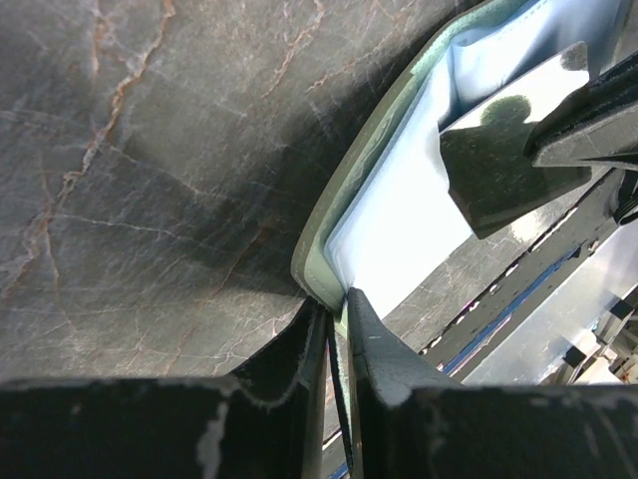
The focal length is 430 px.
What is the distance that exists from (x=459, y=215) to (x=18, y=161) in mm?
144

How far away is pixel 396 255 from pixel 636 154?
9.4 cm

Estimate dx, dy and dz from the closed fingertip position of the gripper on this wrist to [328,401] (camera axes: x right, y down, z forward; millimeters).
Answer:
(-1, 64, 72)

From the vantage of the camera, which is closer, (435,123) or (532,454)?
(532,454)

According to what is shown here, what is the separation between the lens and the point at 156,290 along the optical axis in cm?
11.1

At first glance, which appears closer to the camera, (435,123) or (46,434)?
(46,434)

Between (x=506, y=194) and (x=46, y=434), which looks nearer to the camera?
(x=46, y=434)

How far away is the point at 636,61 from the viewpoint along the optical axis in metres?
0.130

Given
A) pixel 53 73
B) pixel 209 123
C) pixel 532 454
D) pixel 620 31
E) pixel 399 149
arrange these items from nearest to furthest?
pixel 532 454 → pixel 53 73 → pixel 209 123 → pixel 399 149 → pixel 620 31

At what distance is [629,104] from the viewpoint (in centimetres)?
12.8

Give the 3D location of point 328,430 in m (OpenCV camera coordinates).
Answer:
(0.006, 0.110, 0.248)

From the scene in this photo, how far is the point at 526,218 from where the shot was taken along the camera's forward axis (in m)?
0.230

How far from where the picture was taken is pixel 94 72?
0.074 meters

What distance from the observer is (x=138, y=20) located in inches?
2.87

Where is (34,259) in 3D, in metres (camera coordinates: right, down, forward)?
(-0.056, 0.004, 0.088)

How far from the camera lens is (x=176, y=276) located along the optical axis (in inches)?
4.41

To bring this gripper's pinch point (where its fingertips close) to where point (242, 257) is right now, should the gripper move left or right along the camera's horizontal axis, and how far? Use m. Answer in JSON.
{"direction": "left", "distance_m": 0.027}

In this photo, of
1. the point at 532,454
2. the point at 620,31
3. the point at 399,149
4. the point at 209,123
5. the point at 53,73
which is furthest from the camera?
the point at 620,31

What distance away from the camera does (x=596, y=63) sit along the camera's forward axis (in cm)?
15.8

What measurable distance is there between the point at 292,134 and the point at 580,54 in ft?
0.351

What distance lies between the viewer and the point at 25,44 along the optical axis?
0.219 feet

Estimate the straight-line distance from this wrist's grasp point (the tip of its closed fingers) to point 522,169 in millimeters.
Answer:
87

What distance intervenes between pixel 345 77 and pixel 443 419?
0.295 feet

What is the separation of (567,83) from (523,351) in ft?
1.224

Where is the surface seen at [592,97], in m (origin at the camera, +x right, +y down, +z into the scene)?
(0.091, -0.047, 0.137)

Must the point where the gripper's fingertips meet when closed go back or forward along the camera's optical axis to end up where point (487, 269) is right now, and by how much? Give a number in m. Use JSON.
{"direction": "forward", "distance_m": 0.093}

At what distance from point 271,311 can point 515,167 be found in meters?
0.106
